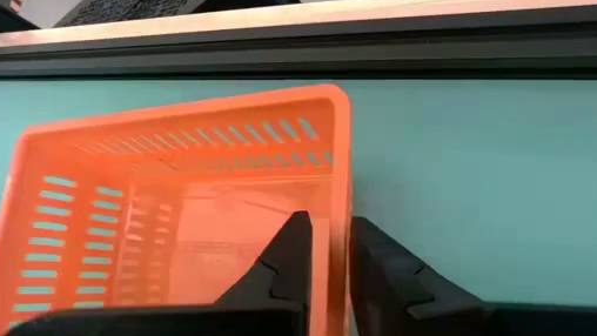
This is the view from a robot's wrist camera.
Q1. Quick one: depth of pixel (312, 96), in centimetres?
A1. About 11.9 centimetres.

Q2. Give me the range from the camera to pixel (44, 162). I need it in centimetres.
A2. About 17.3 centimetres.

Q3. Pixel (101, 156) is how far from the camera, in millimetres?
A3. About 184 millimetres.

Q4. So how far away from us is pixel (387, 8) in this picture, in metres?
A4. About 0.174 metres.

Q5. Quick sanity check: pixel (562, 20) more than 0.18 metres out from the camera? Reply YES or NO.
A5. NO.

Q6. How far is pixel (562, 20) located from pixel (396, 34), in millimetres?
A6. About 61 millimetres.

